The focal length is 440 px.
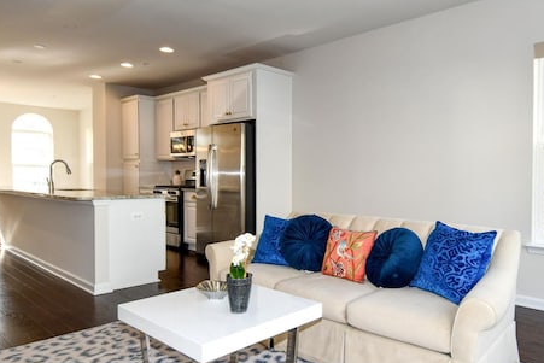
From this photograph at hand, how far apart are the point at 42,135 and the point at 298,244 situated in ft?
32.0

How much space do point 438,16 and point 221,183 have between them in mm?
3088

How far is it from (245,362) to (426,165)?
2.70 meters

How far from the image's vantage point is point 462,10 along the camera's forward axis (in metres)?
4.12

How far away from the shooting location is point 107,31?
5018 millimetres

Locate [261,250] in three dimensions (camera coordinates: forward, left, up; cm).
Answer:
(333, 8, -52)

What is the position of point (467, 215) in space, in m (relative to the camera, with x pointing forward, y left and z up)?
(4.06, -1.82, -0.32)

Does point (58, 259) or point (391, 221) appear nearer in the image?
point (391, 221)

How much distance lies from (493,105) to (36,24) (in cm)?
460

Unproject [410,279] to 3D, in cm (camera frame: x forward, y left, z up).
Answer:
(258, -83, -58)

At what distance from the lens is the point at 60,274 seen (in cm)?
490

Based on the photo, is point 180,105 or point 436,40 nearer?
point 436,40

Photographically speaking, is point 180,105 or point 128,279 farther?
point 180,105

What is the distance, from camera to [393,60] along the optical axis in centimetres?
465

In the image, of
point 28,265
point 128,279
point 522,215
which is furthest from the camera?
point 28,265

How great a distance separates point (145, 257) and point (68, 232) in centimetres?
90

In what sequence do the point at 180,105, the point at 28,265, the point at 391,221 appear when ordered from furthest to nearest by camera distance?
1. the point at 180,105
2. the point at 28,265
3. the point at 391,221

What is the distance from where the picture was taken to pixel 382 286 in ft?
8.55

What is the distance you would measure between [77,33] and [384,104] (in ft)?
11.3

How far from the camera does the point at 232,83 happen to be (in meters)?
5.68

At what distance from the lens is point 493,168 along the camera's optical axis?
12.8 ft

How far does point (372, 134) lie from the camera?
4818 millimetres

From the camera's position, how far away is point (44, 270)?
17.2 ft
